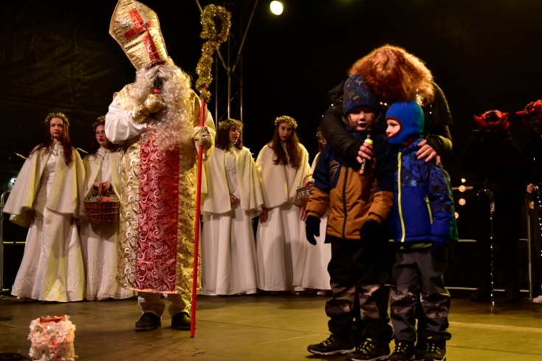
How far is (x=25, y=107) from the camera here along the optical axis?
8.38 m

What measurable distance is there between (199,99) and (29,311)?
2.62m

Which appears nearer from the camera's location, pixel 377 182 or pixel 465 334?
pixel 377 182

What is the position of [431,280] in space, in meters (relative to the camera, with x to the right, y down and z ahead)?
(0.78, 0.48, 3.31)

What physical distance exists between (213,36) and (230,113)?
15.3 ft

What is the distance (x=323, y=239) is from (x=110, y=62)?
3.95 m

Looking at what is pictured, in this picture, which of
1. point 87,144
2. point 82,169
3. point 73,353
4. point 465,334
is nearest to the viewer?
point 73,353

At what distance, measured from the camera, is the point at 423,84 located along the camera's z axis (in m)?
3.48

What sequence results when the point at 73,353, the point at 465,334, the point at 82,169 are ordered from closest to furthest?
1. the point at 73,353
2. the point at 465,334
3. the point at 82,169

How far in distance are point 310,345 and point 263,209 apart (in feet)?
14.8

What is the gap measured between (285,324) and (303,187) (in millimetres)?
2819

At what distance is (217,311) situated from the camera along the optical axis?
5.94 metres

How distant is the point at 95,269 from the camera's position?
729 cm

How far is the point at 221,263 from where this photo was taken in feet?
25.3

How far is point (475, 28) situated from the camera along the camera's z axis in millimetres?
8439

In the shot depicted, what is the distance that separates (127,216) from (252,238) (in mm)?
3311

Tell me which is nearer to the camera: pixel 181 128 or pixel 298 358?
pixel 298 358

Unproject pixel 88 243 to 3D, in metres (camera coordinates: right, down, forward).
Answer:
(-1.96, 0.68, 7.34)

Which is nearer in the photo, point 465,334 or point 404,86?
point 404,86

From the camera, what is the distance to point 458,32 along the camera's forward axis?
856 centimetres

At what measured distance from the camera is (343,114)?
3.60 m

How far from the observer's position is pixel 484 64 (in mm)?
8394

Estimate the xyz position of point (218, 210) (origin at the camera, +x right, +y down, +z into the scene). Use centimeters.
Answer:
(-60, 35, 779)
